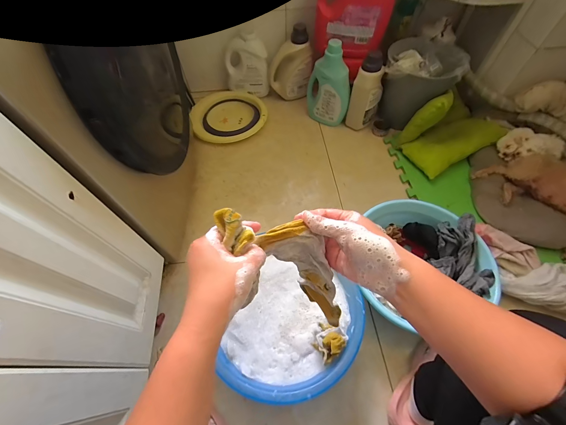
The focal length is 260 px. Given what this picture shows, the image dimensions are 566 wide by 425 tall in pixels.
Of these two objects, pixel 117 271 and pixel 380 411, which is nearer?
pixel 117 271

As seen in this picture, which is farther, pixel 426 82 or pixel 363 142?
pixel 363 142

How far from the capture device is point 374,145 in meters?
1.023

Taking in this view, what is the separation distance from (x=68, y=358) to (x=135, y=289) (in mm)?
189

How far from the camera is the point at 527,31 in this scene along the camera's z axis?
0.852 metres

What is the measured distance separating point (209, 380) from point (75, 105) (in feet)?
1.325

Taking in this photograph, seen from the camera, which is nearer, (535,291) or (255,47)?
(535,291)

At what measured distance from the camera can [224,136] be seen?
1049mm

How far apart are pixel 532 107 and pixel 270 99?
3.164ft

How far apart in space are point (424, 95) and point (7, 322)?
116.6 centimetres

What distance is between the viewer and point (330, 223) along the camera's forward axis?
0.285 m

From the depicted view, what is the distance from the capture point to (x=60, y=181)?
36.6 centimetres

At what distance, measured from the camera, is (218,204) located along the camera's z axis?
0.872 m

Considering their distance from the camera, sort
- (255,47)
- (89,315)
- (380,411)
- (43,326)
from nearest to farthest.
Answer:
(43,326)
(89,315)
(380,411)
(255,47)

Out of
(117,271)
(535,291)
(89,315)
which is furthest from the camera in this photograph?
(535,291)

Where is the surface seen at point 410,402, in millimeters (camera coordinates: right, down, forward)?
(278, 414, 566)

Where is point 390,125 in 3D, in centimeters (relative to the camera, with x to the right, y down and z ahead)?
(44.7, -35.9, 107.5)

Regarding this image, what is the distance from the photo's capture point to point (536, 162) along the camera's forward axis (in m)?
0.843

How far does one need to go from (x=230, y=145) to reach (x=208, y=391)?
0.930 m

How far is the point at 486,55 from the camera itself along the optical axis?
0.963 m

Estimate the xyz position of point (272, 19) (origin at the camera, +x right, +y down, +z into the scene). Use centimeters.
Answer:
(-4.0, -73.0, 98.1)

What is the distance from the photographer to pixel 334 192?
2.975 ft

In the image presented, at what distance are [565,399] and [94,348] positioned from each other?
53.4cm
